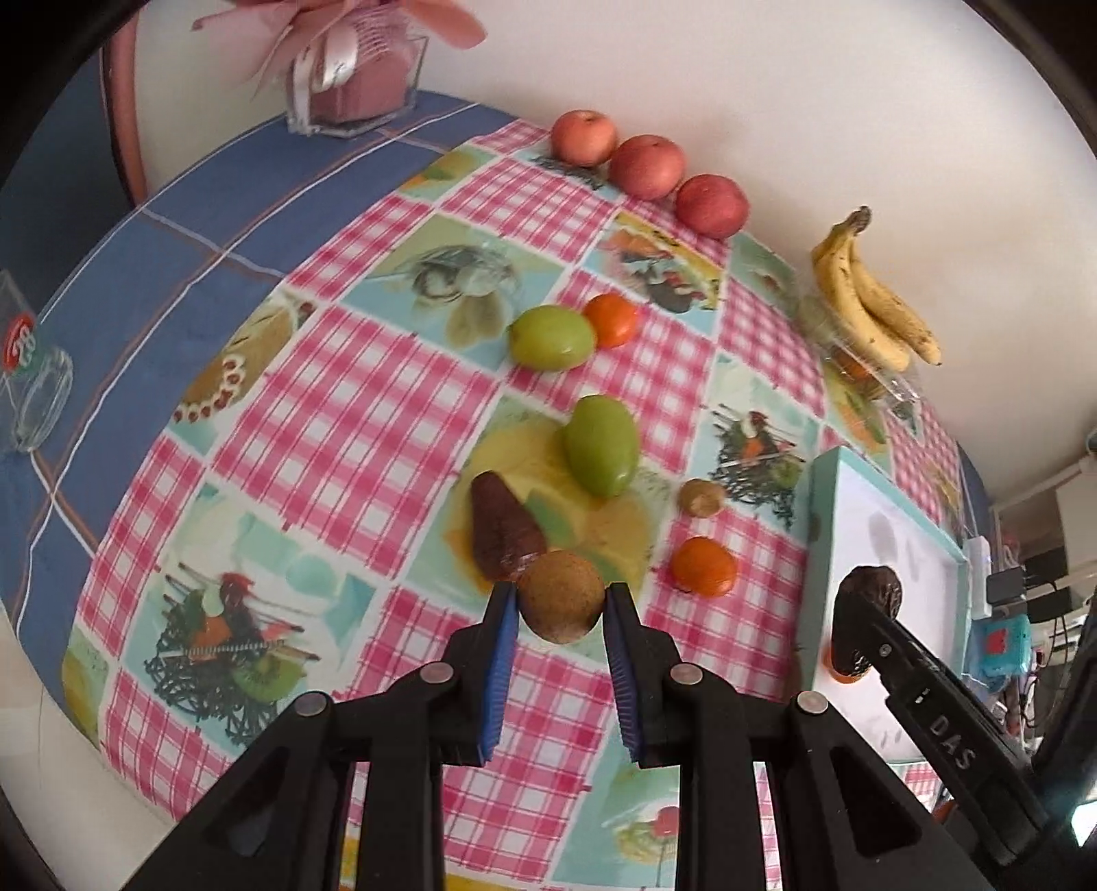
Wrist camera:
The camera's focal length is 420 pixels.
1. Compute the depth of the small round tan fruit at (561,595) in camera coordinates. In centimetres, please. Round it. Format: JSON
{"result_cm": 11}
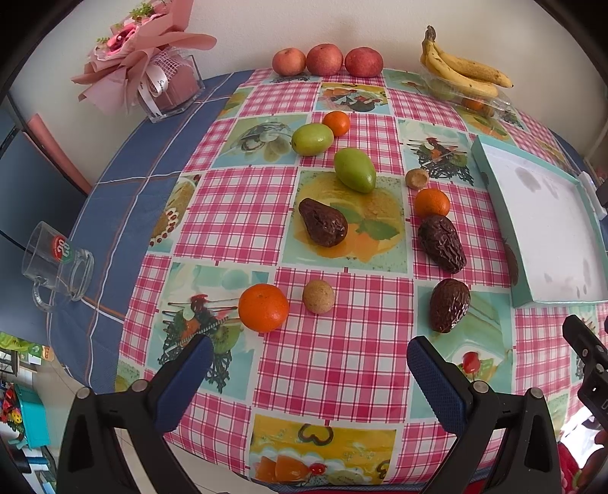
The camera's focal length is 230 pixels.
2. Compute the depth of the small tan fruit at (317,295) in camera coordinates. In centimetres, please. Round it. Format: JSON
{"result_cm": 17}
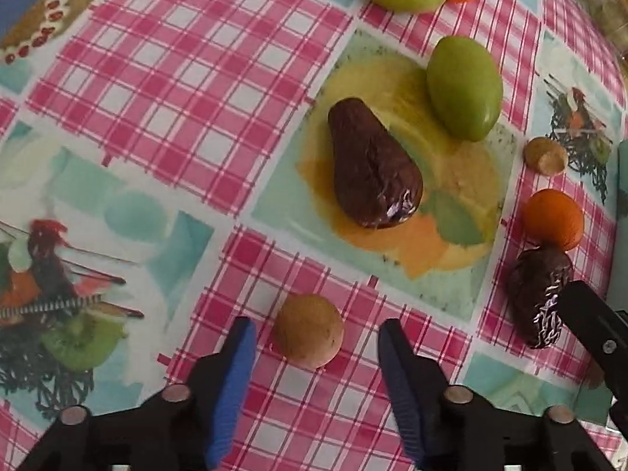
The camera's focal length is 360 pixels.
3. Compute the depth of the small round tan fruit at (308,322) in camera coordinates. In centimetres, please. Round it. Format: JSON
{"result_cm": 12}
